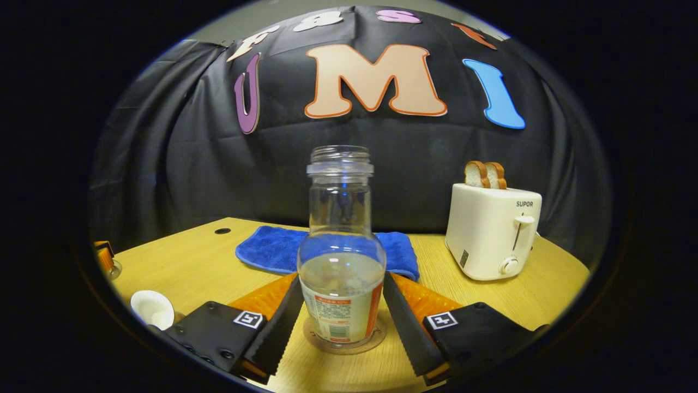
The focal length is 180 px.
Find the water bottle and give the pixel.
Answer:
[341,256]

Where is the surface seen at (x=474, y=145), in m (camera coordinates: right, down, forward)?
(0.318, -0.160, 0.340)

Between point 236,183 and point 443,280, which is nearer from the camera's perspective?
point 443,280

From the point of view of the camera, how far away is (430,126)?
356 millimetres

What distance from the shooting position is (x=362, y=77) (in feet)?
1.147

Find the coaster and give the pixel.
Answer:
(346, 349)

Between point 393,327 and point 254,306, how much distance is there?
0.534 feet

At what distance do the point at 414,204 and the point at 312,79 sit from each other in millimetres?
491

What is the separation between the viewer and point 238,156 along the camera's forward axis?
1.589ft

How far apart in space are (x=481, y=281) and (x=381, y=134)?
41.2cm

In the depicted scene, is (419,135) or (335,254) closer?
(335,254)

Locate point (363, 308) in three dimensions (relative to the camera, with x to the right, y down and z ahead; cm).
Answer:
(1.0, 8.3, 9.8)

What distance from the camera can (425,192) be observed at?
0.408 metres

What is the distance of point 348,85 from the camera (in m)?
0.362

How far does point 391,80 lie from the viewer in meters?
0.339

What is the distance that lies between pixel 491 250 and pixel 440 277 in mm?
104

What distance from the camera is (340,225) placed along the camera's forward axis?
0.101 metres

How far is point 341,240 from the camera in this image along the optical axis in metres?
0.101

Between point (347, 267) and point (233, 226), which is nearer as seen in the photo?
point (347, 267)
